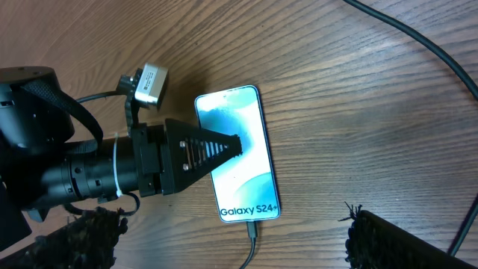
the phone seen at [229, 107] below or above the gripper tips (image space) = above
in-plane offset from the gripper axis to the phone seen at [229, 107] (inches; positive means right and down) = (-0.4, 0.9)
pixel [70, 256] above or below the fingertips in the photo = below
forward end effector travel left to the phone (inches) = 8.1
